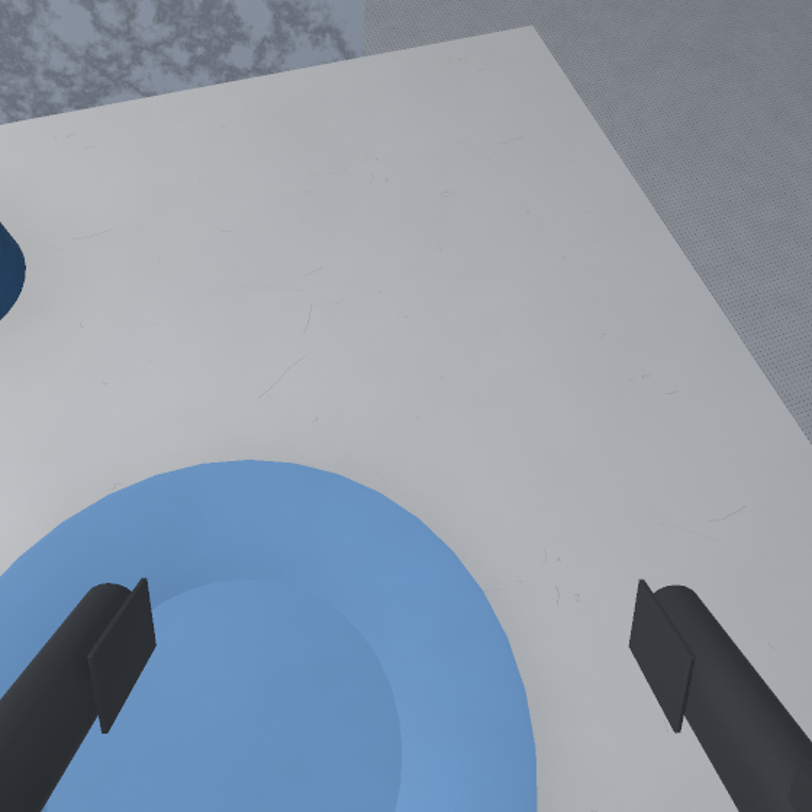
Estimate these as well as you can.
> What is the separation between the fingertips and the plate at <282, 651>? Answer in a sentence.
The distance separating the plate at <282, 651> from the fingertips is 11.3 cm.
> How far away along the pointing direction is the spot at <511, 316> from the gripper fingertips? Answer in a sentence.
Projected onto the approach axis, the distance from the fingertips to the spot at <511, 316> comes to 17.9 cm.
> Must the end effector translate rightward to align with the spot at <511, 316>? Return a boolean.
True
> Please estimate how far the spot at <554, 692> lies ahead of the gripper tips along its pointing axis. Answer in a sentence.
Along where the gripper points, the separation between its tips and the spot at <554, 692> is 7.4 cm.
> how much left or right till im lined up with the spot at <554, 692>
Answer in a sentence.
Relative to the jaws, the side-to-side position of the spot at <554, 692> is 5.6 cm to the right.
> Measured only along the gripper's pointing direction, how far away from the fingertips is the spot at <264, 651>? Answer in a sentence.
Moving straight along its axis, the tool tip reaches the level of the spot at <264, 651> after 7.6 cm.
